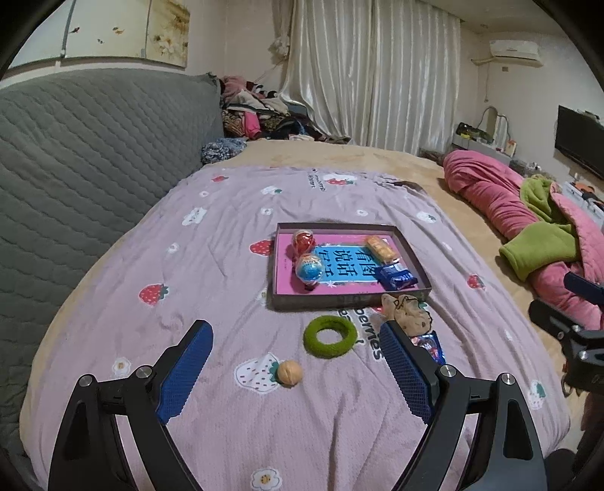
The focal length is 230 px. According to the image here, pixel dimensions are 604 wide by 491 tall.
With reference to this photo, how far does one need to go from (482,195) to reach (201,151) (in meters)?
1.412

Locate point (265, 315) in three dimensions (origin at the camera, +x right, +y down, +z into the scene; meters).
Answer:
(-0.053, 0.095, 0.375)

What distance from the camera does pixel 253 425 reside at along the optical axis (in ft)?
0.746

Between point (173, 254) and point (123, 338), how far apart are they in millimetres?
231

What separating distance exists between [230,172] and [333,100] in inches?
79.16

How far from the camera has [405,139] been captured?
2438mm

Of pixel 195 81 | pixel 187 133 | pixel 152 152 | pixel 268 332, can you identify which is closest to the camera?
pixel 268 332

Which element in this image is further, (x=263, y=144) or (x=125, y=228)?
(x=263, y=144)

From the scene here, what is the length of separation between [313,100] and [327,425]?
8.982 feet

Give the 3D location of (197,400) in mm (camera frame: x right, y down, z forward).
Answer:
(-132, 186, 243)

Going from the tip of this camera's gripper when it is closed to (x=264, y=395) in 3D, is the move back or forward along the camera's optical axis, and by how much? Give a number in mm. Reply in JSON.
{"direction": "forward", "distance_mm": 132}

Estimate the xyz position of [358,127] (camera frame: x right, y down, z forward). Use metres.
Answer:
(0.706, -1.527, 2.361)

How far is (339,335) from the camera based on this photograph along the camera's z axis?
35.1 centimetres

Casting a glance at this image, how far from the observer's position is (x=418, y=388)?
0.223ft

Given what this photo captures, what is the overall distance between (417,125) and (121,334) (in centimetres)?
325.6

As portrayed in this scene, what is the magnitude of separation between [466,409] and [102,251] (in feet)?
2.411

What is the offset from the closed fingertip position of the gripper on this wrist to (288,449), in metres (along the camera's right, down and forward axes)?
(-0.011, 0.188, 0.075)

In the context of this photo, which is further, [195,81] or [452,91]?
[452,91]

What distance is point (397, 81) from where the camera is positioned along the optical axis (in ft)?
6.446

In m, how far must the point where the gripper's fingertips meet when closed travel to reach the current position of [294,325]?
0.248

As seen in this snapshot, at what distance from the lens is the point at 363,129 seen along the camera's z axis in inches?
93.43

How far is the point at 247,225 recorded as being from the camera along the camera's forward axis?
0.584m

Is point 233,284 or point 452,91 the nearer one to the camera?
point 233,284

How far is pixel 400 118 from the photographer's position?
7.415 ft

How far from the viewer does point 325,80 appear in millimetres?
2007

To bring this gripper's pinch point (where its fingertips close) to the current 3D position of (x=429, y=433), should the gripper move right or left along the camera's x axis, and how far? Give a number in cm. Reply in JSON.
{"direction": "right", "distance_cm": 3.8}

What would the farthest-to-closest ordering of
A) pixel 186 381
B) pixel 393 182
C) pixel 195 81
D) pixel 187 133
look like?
pixel 195 81 > pixel 187 133 > pixel 393 182 > pixel 186 381
